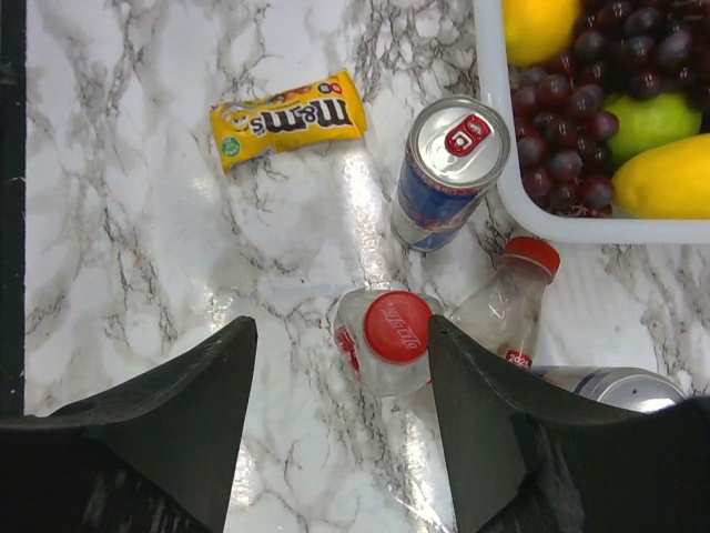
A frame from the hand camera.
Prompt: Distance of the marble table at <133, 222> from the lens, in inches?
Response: 13.9

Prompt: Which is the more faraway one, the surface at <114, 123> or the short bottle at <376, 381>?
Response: surface at <114, 123>

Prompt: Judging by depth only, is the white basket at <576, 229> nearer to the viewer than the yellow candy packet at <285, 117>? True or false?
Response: True.

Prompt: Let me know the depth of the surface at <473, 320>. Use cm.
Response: 31.2

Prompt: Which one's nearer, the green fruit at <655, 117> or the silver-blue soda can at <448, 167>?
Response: silver-blue soda can

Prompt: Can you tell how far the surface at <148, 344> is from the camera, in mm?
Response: 332

